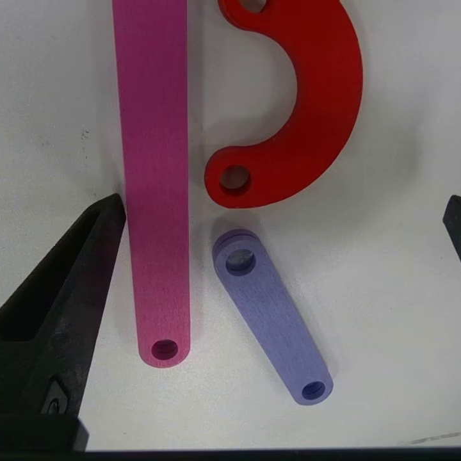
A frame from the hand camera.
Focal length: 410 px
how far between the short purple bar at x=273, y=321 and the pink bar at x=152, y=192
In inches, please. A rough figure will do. 3 inches
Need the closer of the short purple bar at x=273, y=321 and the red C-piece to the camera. the red C-piece
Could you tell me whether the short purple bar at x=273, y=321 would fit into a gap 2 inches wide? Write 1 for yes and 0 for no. 1
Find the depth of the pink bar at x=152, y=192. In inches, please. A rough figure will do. 5 inches
